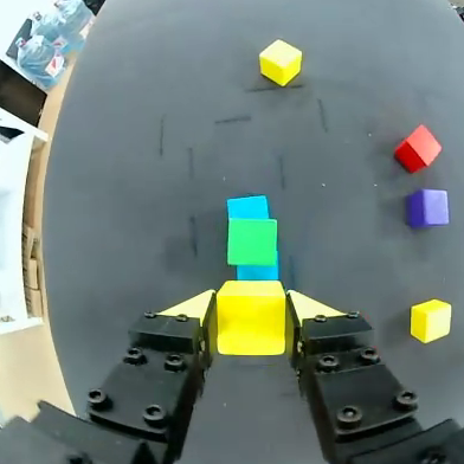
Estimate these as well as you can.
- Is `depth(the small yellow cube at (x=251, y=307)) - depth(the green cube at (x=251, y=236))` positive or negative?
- Negative.
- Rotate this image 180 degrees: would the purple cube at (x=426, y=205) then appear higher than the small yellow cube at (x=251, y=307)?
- No.
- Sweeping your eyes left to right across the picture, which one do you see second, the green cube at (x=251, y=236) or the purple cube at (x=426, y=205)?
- The purple cube.
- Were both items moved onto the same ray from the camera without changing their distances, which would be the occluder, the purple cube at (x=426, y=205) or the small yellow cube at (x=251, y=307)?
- The small yellow cube.
